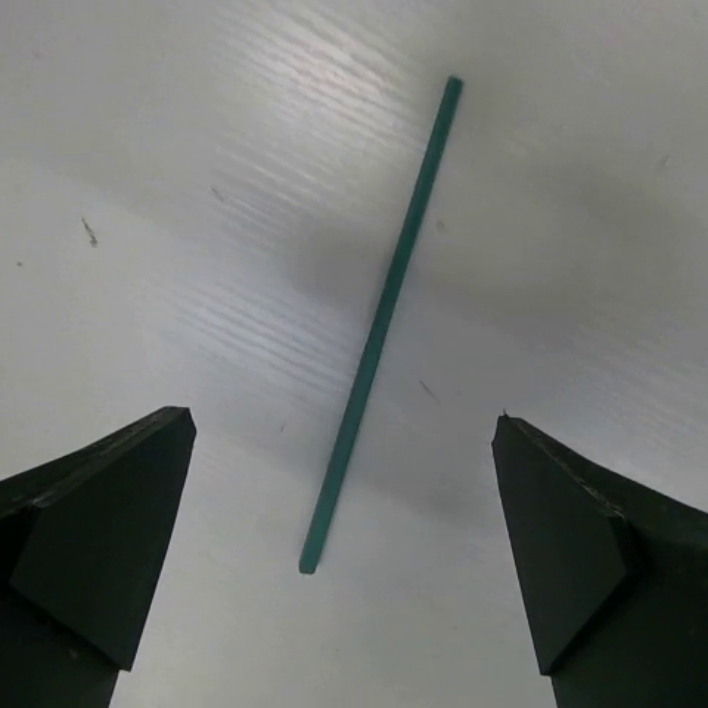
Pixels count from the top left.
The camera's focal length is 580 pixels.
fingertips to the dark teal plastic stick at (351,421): 6.1 centimetres
